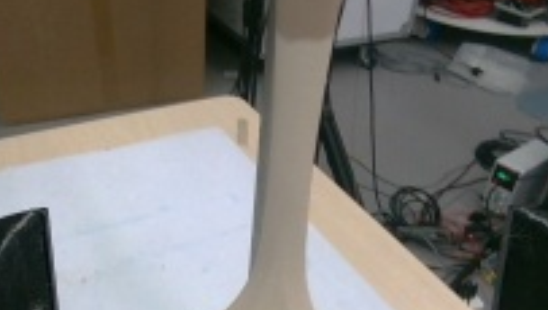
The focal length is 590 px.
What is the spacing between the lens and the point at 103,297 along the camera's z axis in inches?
17.40

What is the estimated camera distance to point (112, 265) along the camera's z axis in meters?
0.47

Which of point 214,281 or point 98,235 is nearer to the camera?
point 214,281

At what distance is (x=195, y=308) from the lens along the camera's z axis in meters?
0.44

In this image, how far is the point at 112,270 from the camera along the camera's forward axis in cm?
46.9

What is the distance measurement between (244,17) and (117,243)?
1.82m

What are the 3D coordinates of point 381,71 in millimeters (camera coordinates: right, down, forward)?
(425, -330, 2477)

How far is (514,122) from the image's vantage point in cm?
214.9

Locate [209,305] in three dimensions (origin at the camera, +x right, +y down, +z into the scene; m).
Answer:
(-0.051, 0.117, 0.444)

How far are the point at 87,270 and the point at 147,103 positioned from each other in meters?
1.76

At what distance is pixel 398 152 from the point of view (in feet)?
6.37

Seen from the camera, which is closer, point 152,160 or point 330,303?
point 330,303

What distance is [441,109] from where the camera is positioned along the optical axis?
2.22 m

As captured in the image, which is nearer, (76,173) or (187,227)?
(187,227)

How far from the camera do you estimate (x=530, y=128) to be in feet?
6.98

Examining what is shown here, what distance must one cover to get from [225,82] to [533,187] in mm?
1212

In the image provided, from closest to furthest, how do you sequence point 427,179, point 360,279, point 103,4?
point 360,279 → point 427,179 → point 103,4

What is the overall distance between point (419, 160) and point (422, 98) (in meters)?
0.45

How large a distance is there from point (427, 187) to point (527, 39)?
1282 millimetres

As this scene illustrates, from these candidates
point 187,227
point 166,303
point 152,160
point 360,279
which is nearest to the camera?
point 166,303

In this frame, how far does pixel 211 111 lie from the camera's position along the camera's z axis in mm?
748

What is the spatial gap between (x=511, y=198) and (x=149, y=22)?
1.26m

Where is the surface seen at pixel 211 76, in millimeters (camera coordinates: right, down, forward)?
(-255, -309, 2386)
